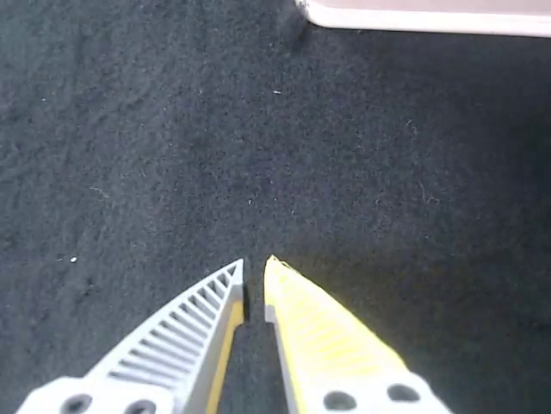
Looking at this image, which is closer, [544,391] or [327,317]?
[327,317]

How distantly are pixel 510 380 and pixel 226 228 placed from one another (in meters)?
0.110

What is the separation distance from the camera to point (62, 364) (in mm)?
151

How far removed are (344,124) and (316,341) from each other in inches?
3.68

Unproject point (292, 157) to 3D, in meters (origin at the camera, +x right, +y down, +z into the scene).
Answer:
(0.010, -0.018, 0.156)

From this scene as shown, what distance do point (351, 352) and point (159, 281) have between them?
9.1cm

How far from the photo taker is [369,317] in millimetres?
139

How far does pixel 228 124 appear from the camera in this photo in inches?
6.41

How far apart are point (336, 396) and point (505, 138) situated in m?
0.120

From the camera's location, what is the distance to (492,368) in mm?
130

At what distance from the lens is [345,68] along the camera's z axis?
161 mm

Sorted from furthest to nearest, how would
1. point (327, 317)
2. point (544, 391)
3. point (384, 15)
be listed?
point (384, 15), point (544, 391), point (327, 317)

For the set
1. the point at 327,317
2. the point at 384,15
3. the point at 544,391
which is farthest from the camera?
the point at 384,15

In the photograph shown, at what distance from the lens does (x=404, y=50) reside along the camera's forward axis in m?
0.159

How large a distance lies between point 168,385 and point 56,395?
0.020 m

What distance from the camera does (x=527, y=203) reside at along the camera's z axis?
13.9 centimetres

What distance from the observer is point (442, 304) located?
0.447 feet

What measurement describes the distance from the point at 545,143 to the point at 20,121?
0.713ft

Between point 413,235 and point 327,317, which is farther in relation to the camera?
point 413,235

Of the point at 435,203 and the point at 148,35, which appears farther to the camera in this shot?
the point at 148,35

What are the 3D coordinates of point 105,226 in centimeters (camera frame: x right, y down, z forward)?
(-6.6, 1.0, 16.1)

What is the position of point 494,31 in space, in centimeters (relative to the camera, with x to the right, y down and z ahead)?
(9.0, -6.7, 15.4)

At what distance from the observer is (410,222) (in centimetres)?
14.4
